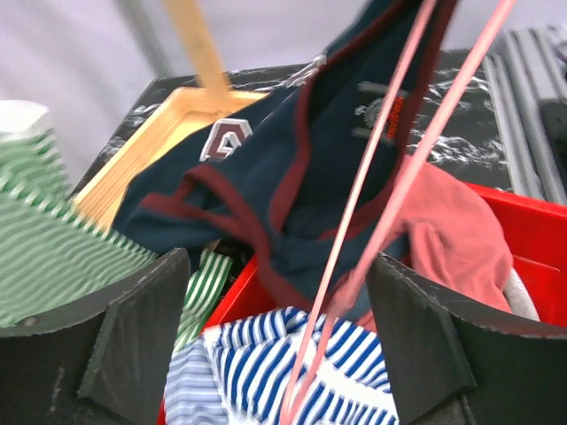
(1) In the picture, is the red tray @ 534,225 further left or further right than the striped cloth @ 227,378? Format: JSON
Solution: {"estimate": "right"}
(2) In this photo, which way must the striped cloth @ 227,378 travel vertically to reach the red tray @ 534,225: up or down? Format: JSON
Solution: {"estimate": "up"}
